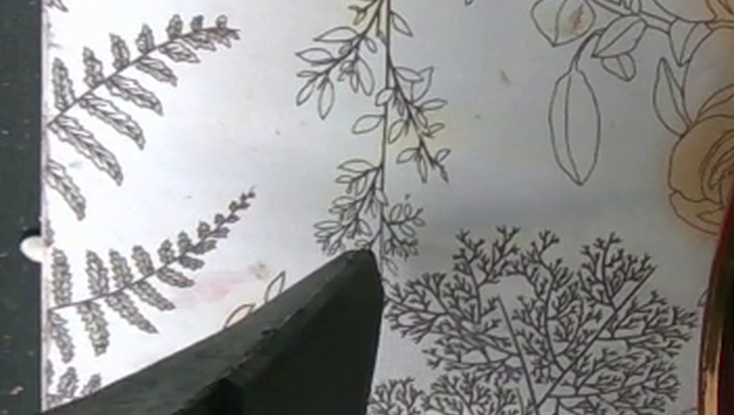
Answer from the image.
Camera distance of pixel (553, 245) (cm)?
15.7 cm from the camera.
closer one? pixel (697, 94) / pixel (497, 318)
It's pixel (697, 94).
In this picture, how far from the camera is pixel (451, 397) (cm)?
17.5 cm.
Would you say pixel (217, 303) lies more than 9 cm from where the camera is? Write 1 for yes and 0 for no.
1
